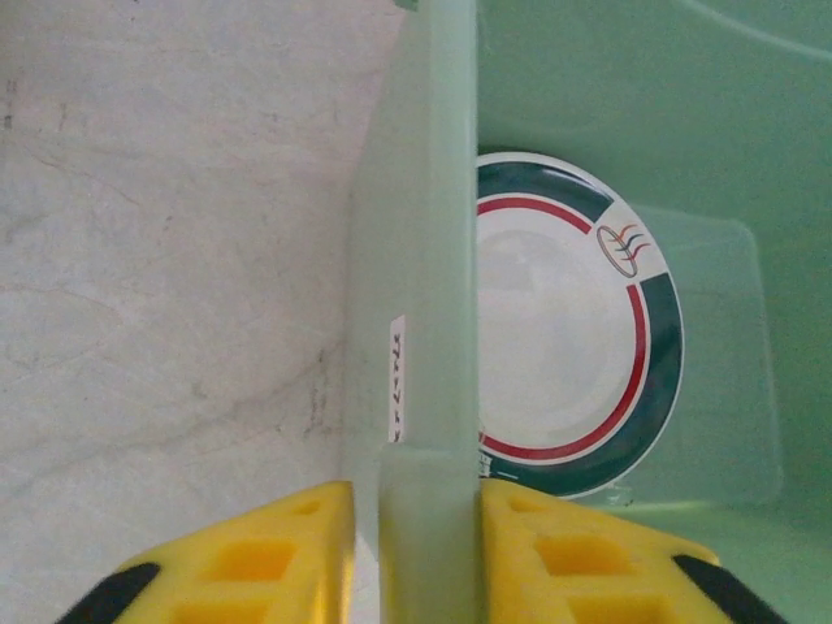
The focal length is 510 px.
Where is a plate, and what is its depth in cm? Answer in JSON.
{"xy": [581, 341], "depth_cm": 28.4}
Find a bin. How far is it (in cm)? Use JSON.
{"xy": [692, 103], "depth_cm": 24.7}
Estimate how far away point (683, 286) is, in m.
0.352
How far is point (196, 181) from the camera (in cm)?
26.4
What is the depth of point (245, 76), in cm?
28.2
